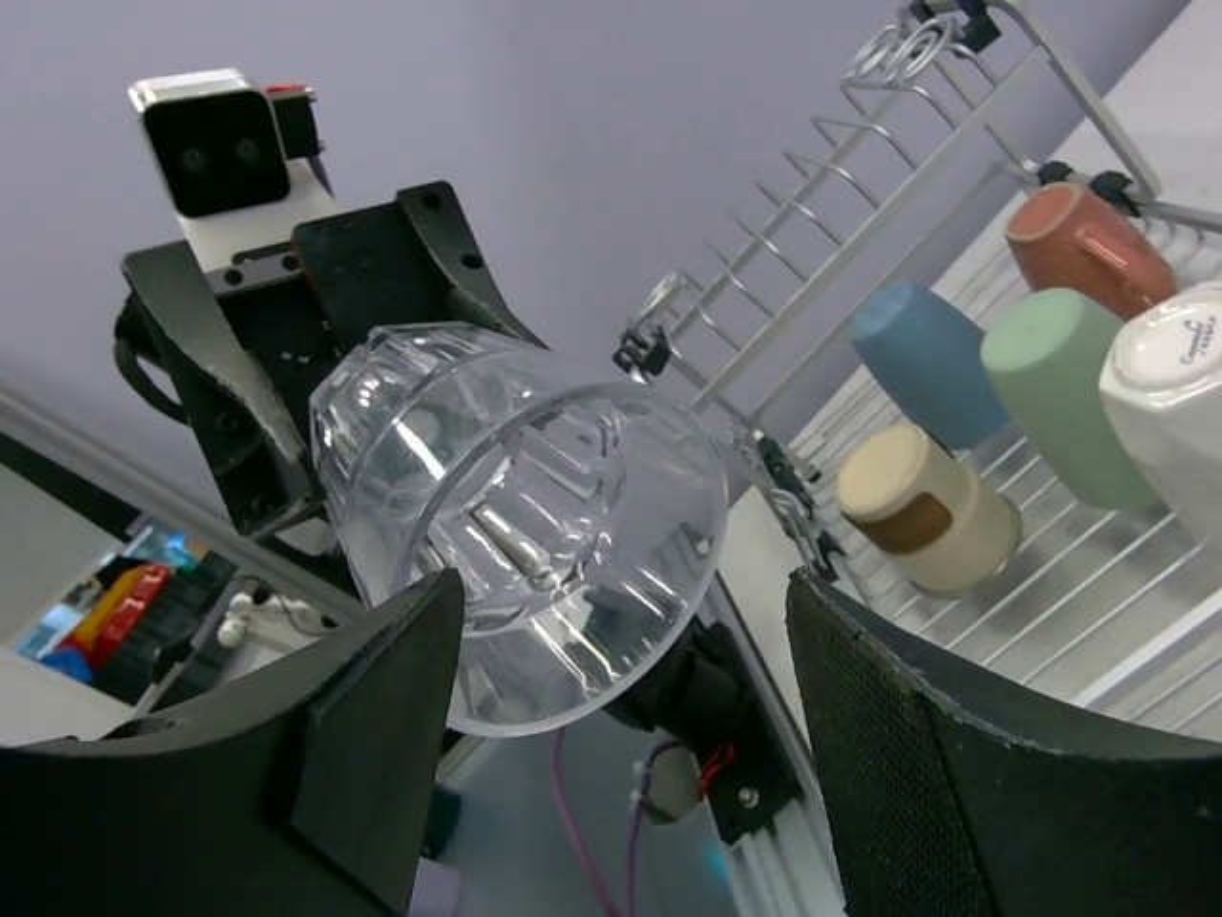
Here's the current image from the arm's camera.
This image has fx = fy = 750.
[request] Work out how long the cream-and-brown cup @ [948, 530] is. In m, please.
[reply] 0.102 meters or so.
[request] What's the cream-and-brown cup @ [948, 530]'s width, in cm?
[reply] About 6.5 centimeters across.
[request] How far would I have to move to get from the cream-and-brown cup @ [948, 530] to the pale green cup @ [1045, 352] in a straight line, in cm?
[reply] Just about 11.1 centimeters.
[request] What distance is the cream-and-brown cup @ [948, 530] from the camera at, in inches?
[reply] 16.2 inches.
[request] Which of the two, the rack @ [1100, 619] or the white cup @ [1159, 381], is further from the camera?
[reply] The rack is deeper.
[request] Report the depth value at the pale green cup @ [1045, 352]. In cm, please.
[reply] Close to 34.5 centimeters.
